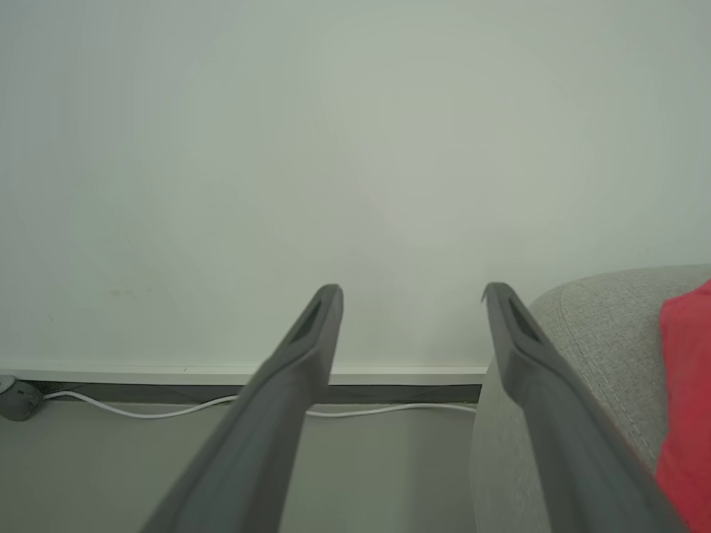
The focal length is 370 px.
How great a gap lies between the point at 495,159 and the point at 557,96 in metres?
0.075

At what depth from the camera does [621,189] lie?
338 mm

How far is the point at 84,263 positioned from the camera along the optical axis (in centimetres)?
45.5

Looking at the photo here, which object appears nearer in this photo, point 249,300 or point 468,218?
point 468,218

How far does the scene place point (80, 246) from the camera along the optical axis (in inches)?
17.46

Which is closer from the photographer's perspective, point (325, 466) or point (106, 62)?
point (106, 62)

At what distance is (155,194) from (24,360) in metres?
0.366

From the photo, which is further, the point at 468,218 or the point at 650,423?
the point at 468,218

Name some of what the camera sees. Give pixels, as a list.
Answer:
- white cable (151,416)

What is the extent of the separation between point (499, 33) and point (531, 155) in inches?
4.33

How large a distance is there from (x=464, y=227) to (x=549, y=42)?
0.595ft

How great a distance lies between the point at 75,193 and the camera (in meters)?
0.410

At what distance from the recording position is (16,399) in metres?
0.535

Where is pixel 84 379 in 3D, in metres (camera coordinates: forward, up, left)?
(0.539, -0.155, 0.371)

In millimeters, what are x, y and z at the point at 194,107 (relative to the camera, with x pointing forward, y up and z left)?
(352, 146, 147)

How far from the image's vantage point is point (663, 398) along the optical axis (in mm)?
145

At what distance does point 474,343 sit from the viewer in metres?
0.459

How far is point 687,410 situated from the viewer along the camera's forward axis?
110 millimetres
